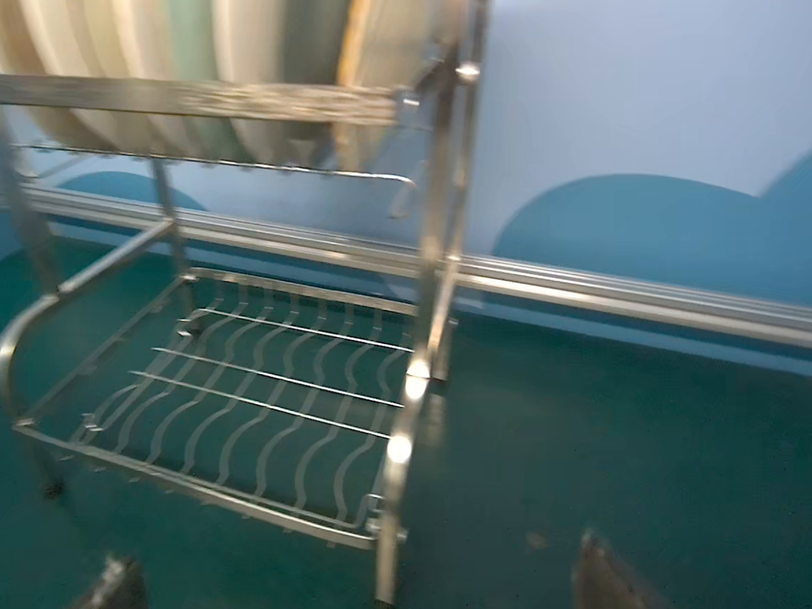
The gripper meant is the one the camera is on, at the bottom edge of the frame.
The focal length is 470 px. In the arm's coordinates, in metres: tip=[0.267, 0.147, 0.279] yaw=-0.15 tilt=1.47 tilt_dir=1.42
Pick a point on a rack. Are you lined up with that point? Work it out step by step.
Rack: pixel (412, 388)
Going straight down, the gripper lands: below the picture
Error right in the picture ≈ 0.039 m
Error up in the picture ≈ 0.178 m
Picture right, in the arm's axes = (cos(yaw), sin(yaw)) = (cos(-0.15), sin(-0.15)) = (0.989, -0.149)
Picture up, in the arm's axes = (-sin(yaw), cos(yaw)) = (0.149, 0.989)
Move = error right · picture right + error up · picture up = 0.039 · (0.989, -0.149) + 0.178 · (0.149, 0.989) = (0.065, 0.170) m
New position = tip + move = (0.267, 0.147) + (0.065, 0.170) = (0.332, 0.317) m
Length of the move = √(0.065² + 0.170²) = 0.182 m
Lined up (within 0.02 m)? 0.182 ≥ 0.02, so no
